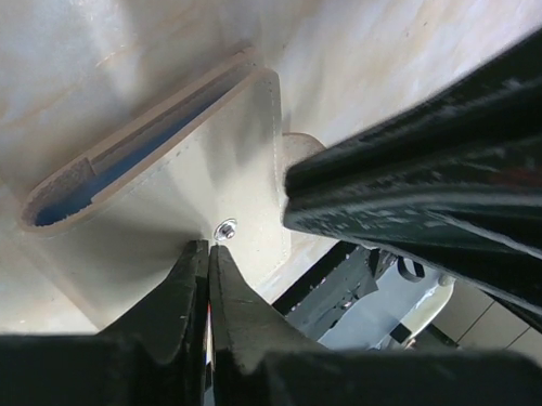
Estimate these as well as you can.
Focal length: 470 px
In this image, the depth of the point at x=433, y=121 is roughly 10.2 centimetres.
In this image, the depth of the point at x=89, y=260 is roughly 11.4 centimetres.
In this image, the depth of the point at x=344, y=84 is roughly 18.8 centimetres.
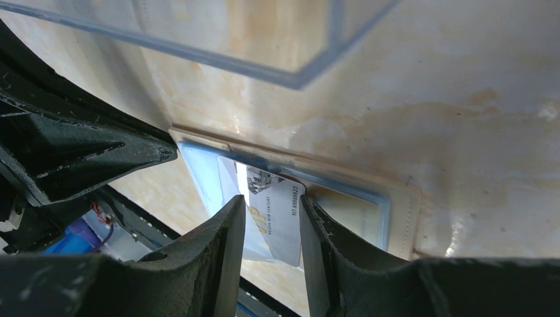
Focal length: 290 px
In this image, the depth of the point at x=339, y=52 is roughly 9.8 centimetres.
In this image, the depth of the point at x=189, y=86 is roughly 15.9 centimetres.
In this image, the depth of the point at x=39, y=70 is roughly 15.1 centimetres.
